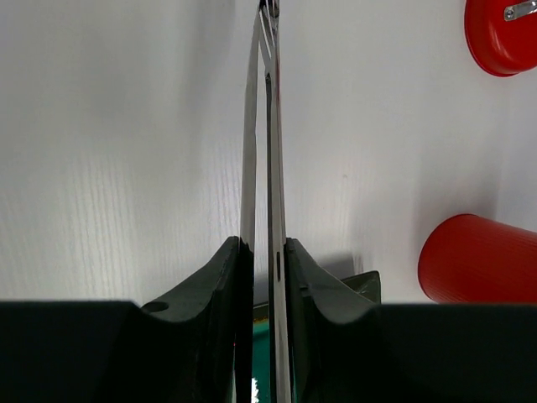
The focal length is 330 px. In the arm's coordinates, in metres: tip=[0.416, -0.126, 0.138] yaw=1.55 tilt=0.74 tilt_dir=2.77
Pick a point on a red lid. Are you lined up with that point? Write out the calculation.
Red lid: pixel (502, 45)
Spot straight below the gripper: (219, 200)
Offset right in the image ≈ 0.251 m
Offset up in the image ≈ 0.137 m
Image right, in the arm's axes = (cos(yaw), sin(yaw)) = (cos(1.55), sin(1.55)) = (0.021, 1.000)
Image up, in the arm's axes = (-sin(yaw), cos(yaw)) = (-1.000, 0.021)
Move = offset right × image right + offset up × image up = 0.251 × (0.021, 1.000) + 0.137 × (-1.000, 0.021) = (-0.132, 0.254) m
Goal = tip + move = (0.416, -0.126) + (-0.132, 0.254) = (0.284, 0.128) m
Length of the move = √((-0.132)² + 0.254²) = 0.286 m
Lined up (within 0.02 m)? 0.286 ≥ 0.02, so no
